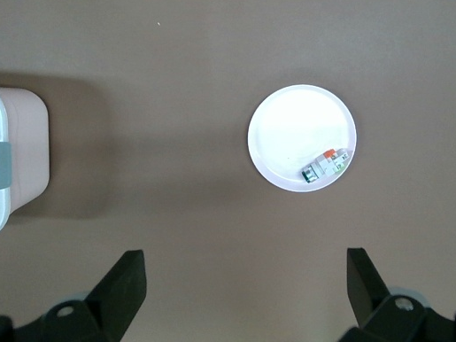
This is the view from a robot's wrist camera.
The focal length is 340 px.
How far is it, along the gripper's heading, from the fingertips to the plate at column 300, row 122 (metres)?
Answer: 0.434
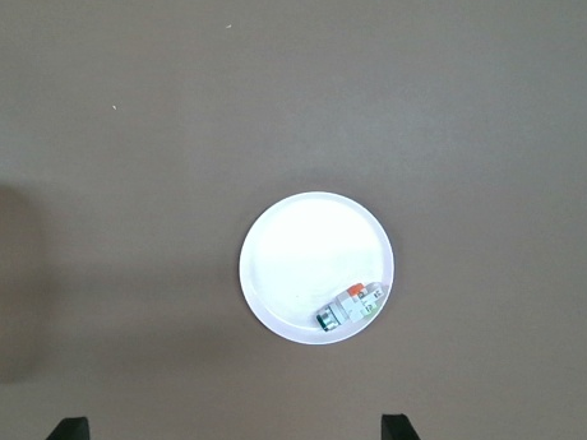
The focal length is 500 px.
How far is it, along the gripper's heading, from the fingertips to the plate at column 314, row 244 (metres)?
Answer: 0.441
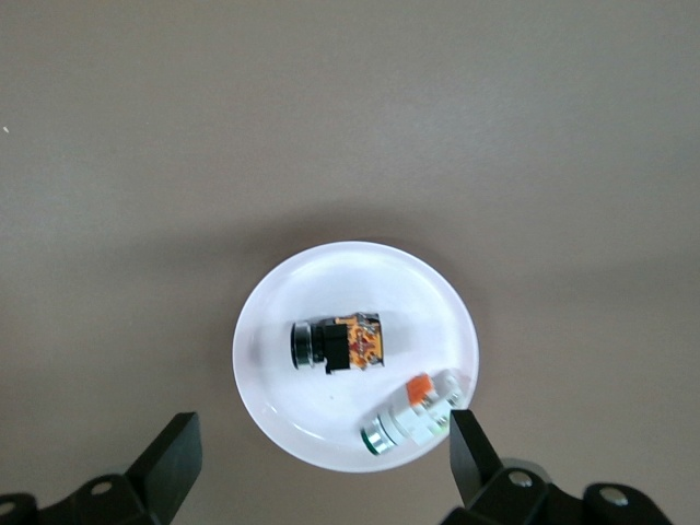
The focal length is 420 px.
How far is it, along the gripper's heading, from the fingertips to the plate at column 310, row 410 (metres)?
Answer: 0.172
